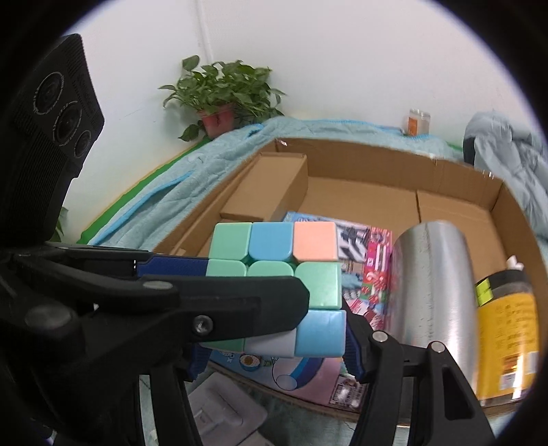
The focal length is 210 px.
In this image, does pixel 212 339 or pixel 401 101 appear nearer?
pixel 212 339

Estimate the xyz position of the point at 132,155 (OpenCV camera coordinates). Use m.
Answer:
(-0.525, -0.297, 0.599)

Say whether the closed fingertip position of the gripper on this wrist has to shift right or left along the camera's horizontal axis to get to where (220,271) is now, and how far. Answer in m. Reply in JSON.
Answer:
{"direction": "left", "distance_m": 0.026}

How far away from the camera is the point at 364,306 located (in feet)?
0.564

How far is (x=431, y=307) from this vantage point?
0.361 ft

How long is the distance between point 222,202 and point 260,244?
21.3cm

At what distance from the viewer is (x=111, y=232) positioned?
349 millimetres

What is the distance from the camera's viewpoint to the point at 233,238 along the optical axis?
3.84 inches

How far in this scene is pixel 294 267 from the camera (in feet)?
0.300

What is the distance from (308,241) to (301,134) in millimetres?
688

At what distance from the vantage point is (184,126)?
2.555 ft

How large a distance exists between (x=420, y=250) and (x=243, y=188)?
247mm

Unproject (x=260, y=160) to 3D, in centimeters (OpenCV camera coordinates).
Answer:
(-2.6, -13.1, 34.9)

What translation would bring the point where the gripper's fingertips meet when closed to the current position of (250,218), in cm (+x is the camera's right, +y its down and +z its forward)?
(-3.2, -5.9, 13.6)

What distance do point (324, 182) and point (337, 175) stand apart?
32 millimetres

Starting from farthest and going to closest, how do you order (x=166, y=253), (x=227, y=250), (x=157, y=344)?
(x=166, y=253)
(x=227, y=250)
(x=157, y=344)

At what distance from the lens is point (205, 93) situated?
0.616 metres

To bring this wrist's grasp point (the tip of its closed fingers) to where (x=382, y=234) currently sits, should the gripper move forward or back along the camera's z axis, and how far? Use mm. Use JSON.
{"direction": "forward", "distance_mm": 99}

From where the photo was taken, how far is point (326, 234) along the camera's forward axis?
0.093m

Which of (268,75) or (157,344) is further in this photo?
(268,75)

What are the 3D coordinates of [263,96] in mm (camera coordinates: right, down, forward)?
(-49, -585, 743)

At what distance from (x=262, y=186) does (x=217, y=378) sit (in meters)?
0.252

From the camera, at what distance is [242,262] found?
0.093 meters

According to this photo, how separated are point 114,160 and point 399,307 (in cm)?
83.1

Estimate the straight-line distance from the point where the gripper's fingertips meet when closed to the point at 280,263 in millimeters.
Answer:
47

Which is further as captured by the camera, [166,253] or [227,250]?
[166,253]

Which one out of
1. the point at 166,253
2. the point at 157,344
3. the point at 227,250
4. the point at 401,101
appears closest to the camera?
the point at 157,344
